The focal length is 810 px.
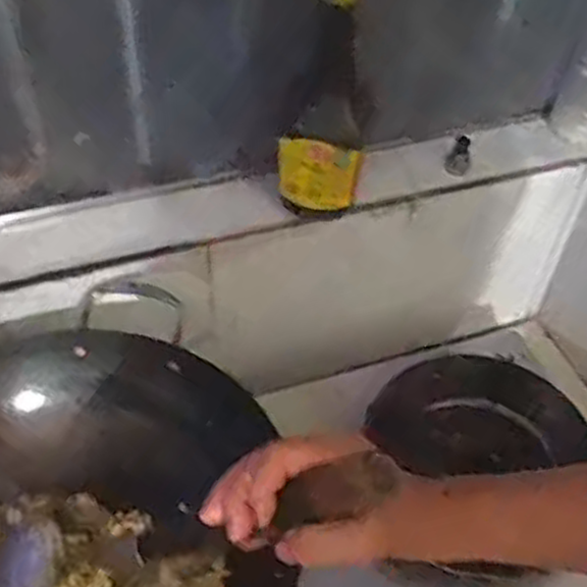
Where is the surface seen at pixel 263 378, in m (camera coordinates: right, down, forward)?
(-0.037, 0.108, 1.016)

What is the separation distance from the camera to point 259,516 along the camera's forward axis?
45.3cm

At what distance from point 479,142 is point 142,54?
41.1cm

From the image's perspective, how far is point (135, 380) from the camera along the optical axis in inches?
28.94

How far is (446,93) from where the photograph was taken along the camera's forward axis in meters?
0.897

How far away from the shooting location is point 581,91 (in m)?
0.867

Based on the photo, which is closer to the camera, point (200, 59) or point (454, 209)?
point (200, 59)

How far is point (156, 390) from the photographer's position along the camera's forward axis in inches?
29.03

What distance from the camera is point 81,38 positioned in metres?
0.691

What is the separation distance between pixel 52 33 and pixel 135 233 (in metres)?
0.211

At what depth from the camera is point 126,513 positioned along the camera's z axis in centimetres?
72.1

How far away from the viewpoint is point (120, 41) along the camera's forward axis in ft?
2.288

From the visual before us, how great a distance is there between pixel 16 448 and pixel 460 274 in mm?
529

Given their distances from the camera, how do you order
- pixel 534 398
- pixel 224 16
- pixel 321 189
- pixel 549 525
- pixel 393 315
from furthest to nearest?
pixel 393 315
pixel 534 398
pixel 321 189
pixel 224 16
pixel 549 525

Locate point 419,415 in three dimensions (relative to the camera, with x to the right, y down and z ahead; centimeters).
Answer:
(13.6, 13.2, 86.3)

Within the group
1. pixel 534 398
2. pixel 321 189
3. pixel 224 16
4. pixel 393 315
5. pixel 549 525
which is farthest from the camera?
pixel 393 315

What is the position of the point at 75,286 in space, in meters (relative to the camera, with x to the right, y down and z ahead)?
(-0.198, -0.005, 0.752)

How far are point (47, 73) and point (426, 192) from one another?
0.391 metres

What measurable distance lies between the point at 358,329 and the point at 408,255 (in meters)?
0.129

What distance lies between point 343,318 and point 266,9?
401 millimetres

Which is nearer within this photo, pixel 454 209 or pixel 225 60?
pixel 225 60

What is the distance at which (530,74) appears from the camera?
0.865 meters

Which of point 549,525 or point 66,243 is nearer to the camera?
point 549,525
